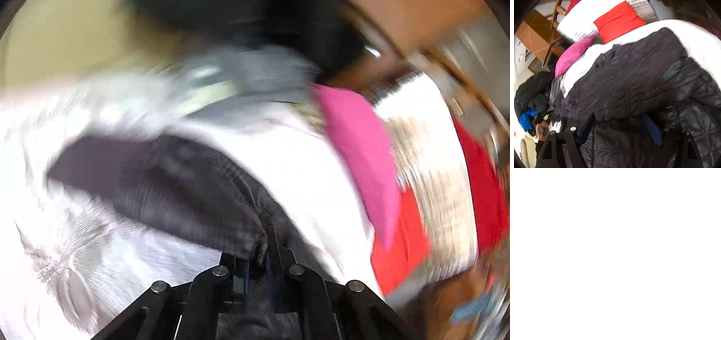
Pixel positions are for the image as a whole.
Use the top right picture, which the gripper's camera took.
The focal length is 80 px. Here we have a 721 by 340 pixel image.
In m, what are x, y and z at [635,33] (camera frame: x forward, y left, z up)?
(0.380, -0.100, 0.348)

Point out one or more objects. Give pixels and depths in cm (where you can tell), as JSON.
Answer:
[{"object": "dark quilted jacket", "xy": [637, 80]}, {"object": "red cushion", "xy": [619, 22]}, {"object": "white bed", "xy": [682, 33]}, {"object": "pink pillow", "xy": [572, 57], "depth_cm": 48.1}]

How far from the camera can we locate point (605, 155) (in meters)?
0.121

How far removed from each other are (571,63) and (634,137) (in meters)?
0.631

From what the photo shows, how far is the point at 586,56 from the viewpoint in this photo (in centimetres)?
51.5

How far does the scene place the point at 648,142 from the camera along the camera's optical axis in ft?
0.327

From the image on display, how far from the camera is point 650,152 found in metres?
0.087

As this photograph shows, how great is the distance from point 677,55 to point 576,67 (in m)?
0.607

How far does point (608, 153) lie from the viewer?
0.122 metres

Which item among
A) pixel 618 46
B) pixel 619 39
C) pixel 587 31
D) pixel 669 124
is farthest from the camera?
pixel 587 31

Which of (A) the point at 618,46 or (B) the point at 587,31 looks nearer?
(A) the point at 618,46

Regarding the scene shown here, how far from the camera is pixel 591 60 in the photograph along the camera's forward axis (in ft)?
1.575

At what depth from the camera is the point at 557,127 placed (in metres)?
0.392

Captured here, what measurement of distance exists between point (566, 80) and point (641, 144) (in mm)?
689

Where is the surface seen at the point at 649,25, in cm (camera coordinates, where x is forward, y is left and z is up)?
(37.2, -20.2, 44.0)

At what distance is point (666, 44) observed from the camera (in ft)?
0.406

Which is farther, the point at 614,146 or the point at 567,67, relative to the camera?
the point at 567,67

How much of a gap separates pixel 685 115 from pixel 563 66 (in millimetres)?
723
